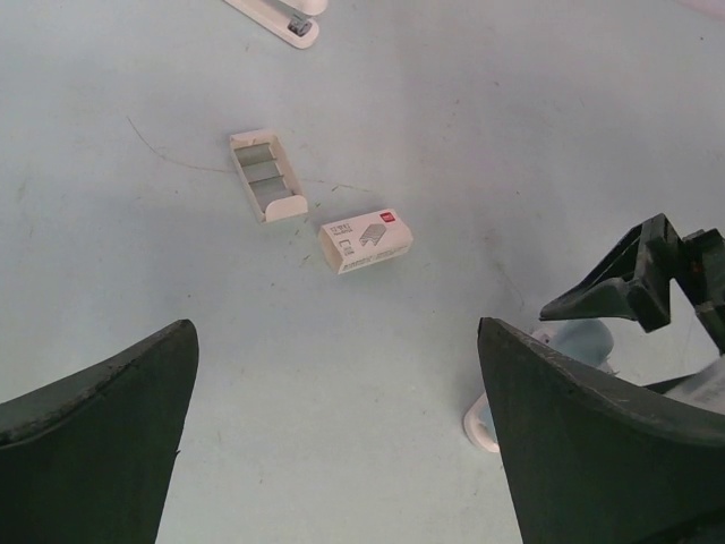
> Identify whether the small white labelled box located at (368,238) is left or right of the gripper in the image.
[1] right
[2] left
[1]
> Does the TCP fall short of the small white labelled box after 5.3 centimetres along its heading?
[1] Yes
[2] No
[1]
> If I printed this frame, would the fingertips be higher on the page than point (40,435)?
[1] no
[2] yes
[2]
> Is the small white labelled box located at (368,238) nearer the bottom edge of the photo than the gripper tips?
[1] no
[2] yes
[1]
